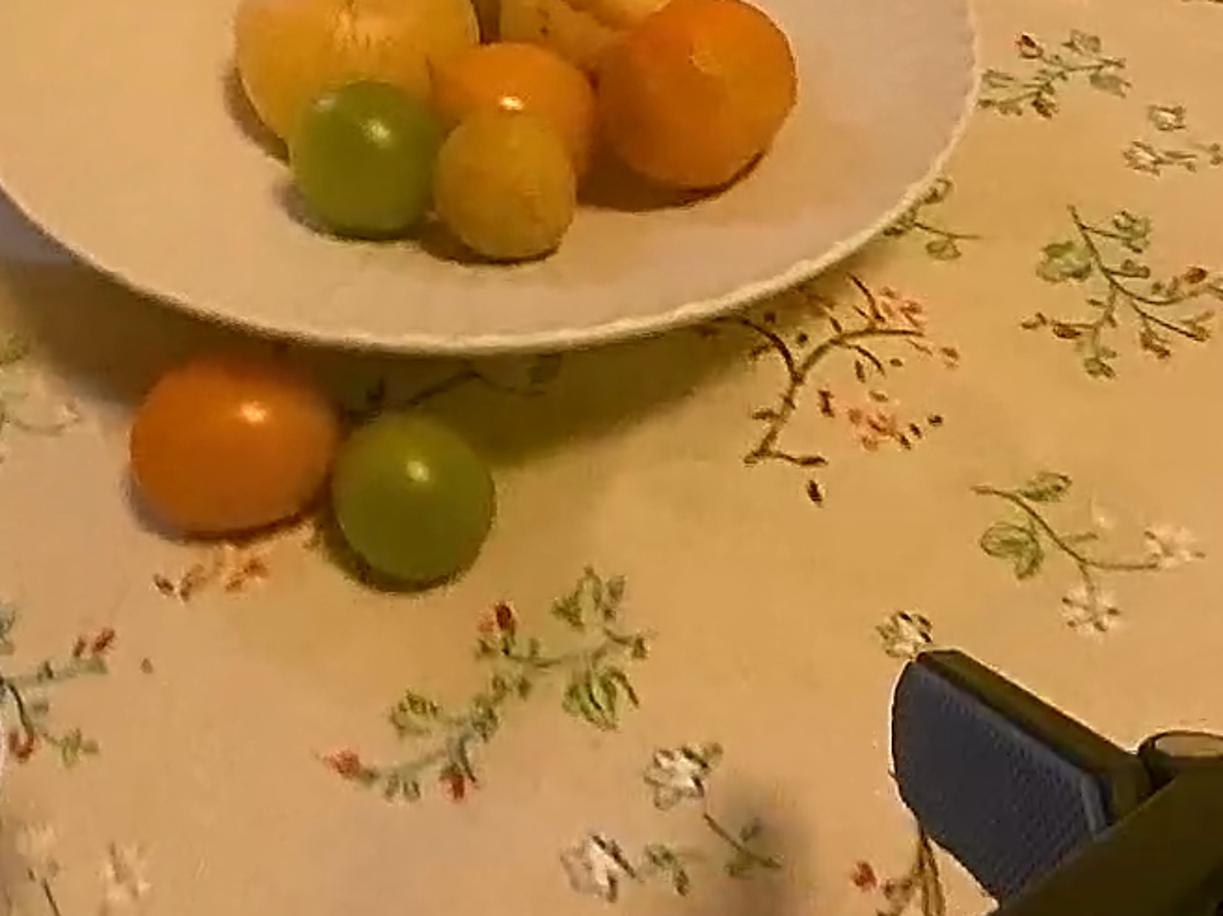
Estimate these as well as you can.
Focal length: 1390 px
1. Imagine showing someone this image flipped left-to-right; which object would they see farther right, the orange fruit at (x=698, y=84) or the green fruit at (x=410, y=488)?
the green fruit
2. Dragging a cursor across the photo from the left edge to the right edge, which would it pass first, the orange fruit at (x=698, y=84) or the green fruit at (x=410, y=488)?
the green fruit
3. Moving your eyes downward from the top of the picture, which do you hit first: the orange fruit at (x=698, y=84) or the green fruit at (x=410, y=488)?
the orange fruit
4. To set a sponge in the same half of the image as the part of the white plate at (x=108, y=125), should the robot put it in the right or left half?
left
